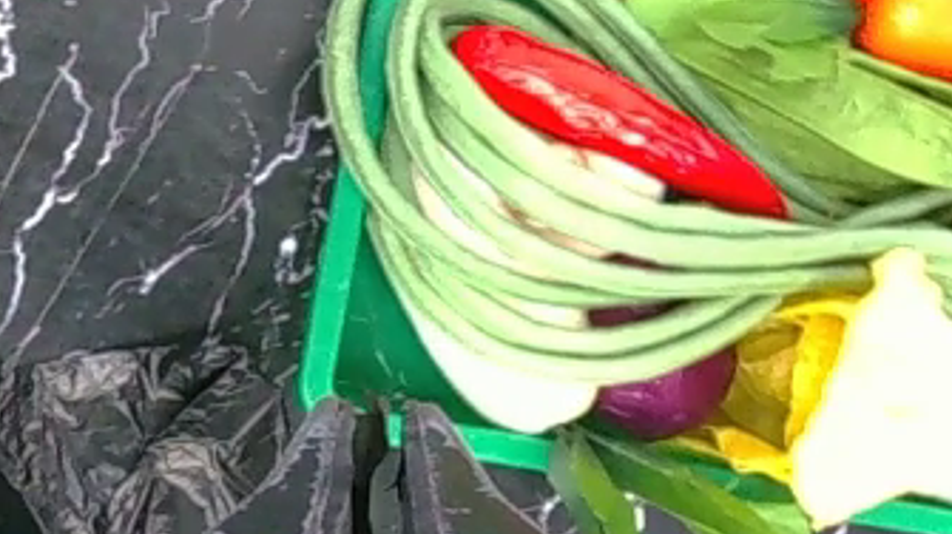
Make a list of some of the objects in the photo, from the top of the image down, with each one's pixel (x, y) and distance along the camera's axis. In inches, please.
1. red chili pepper: [575, 100]; 16.2 in
2. white radish: [521, 401]; 15.7 in
3. purple eggplant: [672, 404]; 16.9 in

